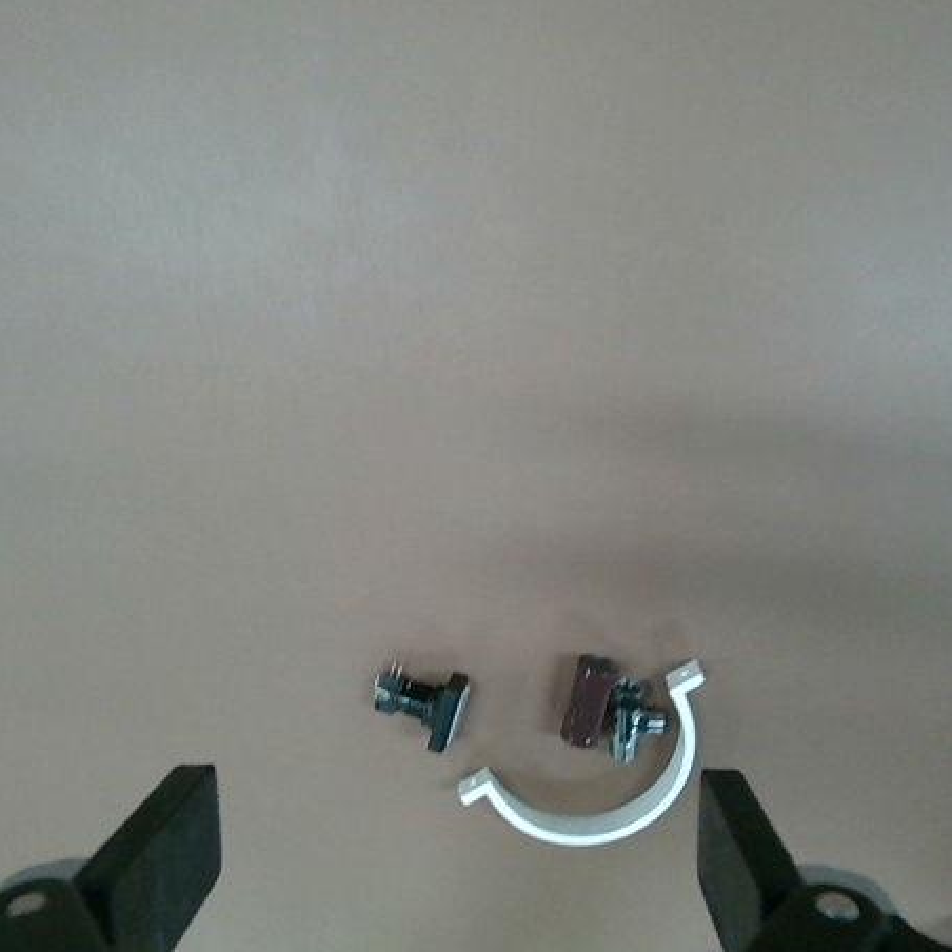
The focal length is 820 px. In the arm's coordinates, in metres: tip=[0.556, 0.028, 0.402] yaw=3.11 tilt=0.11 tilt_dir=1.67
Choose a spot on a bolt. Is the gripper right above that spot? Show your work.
Bolt: at (628, 723)
Where the gripper would land: (486, 482)
Error right in the picture ~ 0.098 m
Error up in the picture ~ -0.177 m
Picture right, in the arm's axes = (cos(yaw), sin(yaw)) = (cos(3.11), sin(3.11)) = (-1.000, 0.032)
Picture up, in the arm's axes = (-sin(yaw), cos(yaw)) = (-0.032, -1.000)
Move = error right * picture right + error up * picture up = 0.098 * (-1.000, 0.032) + (-0.177) * (-0.032, -1.000) = (-0.092, 0.180) m
Goal = tip + move = (0.556, 0.028) + (-0.092, 0.180) = (0.464, 0.208) m
Distance to move = sqrt((-0.092)**2 + 0.180**2) = 0.202 m
Lined up (within 0.02 m)? 0.202 >= 0.02, so no
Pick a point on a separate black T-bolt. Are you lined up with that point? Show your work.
Separate black T-bolt: at (424, 702)
Where the gripper would land: (486, 482)
Error right in the picture ~ -0.048 m
Error up in the picture ~ -0.156 m
Picture right, in the arm's axes = (cos(yaw), sin(yaw)) = (cos(3.11), sin(3.11)) = (-1.000, 0.032)
Picture up, in the arm's axes = (-sin(yaw), cos(yaw)) = (-0.032, -1.000)
Move = error right * picture right + error up * picture up = -0.048 * (-1.000, 0.032) + (-0.156) * (-0.032, -1.000) = (0.053, 0.154) m
Goal = tip + move = (0.556, 0.028) + (0.053, 0.154) = (0.609, 0.182) m
Distance to move = sqrt(0.053**2 + 0.154**2) = 0.163 m
Lined up (within 0.02 m)? 0.163 >= 0.02, so no
